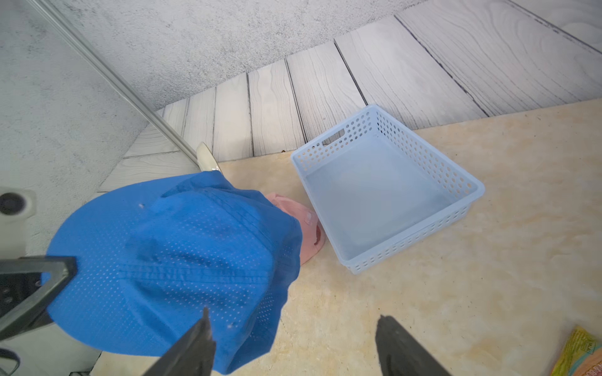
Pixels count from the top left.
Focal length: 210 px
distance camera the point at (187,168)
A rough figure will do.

It's 83 cm away.

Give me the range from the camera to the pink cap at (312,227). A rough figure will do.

That's 45 cm.

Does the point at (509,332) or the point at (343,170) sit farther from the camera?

the point at (343,170)

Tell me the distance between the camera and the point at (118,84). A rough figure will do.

It's roughly 65 cm from the lens.

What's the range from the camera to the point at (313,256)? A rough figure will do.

The point at (313,256) sits about 46 cm away.

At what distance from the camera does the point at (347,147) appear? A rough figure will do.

Close to 57 cm.

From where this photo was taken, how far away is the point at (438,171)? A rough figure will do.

40 cm, roughly.

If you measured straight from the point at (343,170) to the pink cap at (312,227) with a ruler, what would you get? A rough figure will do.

It's about 18 cm.

